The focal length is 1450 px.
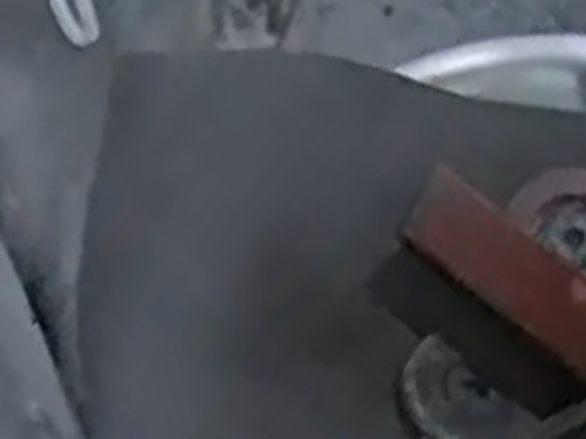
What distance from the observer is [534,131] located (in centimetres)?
99.1

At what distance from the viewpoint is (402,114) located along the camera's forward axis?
976 mm

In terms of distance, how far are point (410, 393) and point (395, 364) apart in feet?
0.072

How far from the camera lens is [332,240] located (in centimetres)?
92.7

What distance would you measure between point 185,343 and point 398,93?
0.757 ft

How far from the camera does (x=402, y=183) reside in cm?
94.6

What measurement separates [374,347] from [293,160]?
13.5 centimetres

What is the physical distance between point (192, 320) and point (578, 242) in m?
0.260

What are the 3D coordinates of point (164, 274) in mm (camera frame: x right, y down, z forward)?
(-80, 34, 912)

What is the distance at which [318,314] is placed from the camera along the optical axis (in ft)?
2.994

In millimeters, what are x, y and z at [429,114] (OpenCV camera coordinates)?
(93, -71, 980)

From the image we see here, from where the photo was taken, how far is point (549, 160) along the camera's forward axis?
3.179 feet

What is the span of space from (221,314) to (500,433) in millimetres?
187

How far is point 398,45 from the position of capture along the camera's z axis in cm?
155.1

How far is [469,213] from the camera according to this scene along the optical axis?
89.8 centimetres

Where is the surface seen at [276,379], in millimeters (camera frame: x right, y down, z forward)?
(-10, 98, 892)

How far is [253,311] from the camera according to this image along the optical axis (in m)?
0.907

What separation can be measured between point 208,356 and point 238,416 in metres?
0.042
